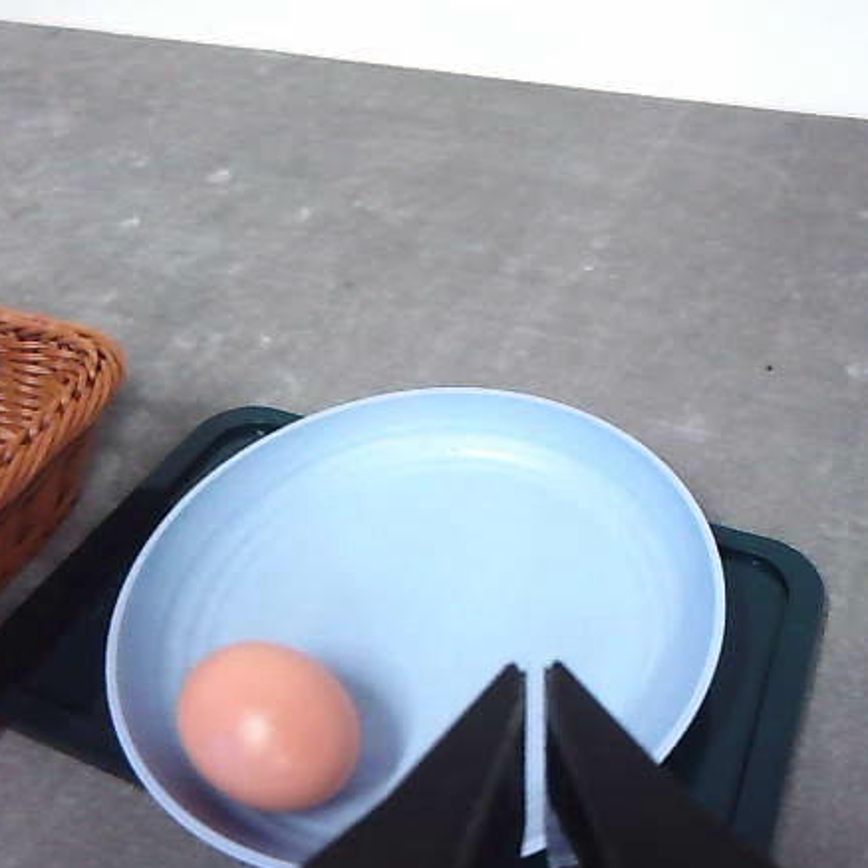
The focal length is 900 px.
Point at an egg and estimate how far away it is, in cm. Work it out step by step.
Location: (267, 723)
Edge pixels: (203, 661), (335, 793)
Span in pixels = √((335 − 203)² + (793 − 661)²) = 187 px
Actual span ≈ 5.4 cm
Distance = focal length × actual span / span in pixels = 900 × 5.4 / 187 = 26.0 cm
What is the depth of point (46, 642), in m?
0.32
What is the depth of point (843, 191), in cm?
54.4
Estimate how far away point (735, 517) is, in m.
0.36
